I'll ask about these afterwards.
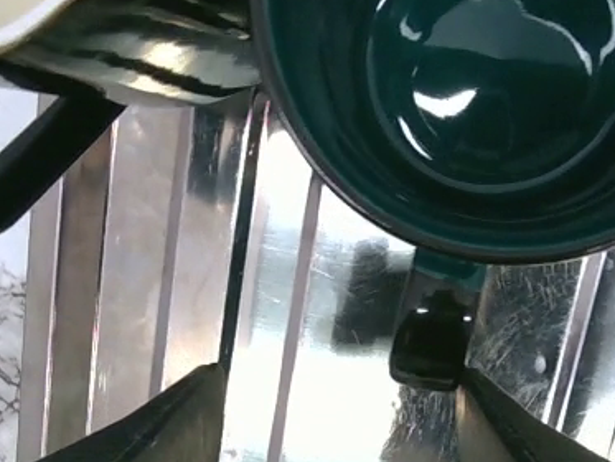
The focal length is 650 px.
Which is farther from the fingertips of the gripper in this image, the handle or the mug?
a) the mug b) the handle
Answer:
a) the mug
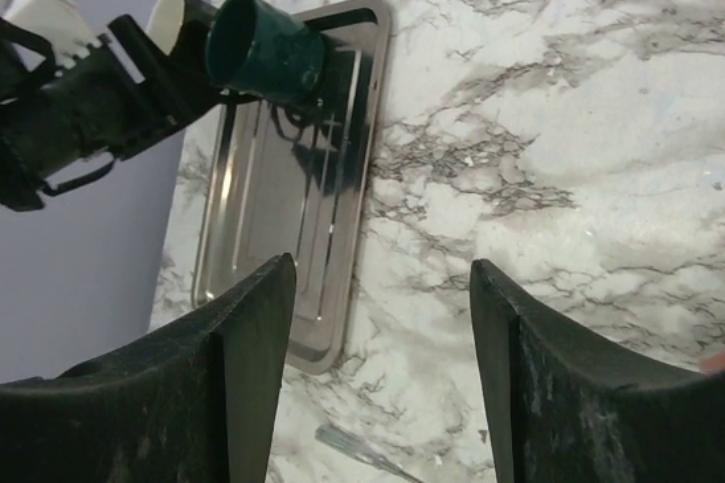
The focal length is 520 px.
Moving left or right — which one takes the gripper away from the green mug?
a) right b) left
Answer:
a) right
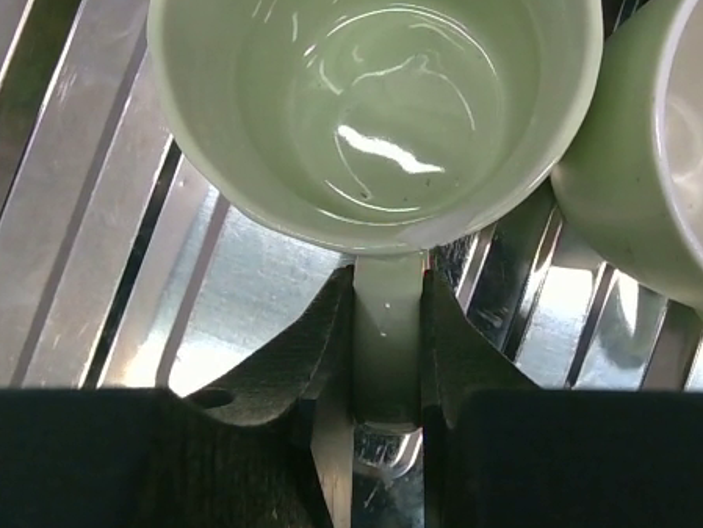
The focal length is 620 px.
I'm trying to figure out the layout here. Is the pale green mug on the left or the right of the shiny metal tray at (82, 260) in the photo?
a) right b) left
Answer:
a) right
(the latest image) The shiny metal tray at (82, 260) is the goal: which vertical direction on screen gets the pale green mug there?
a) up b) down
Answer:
b) down
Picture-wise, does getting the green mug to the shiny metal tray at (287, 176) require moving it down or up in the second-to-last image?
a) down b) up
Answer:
a) down
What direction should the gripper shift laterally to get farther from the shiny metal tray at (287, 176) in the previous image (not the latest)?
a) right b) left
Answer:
a) right
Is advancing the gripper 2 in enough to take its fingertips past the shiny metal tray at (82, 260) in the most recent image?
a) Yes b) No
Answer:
a) Yes
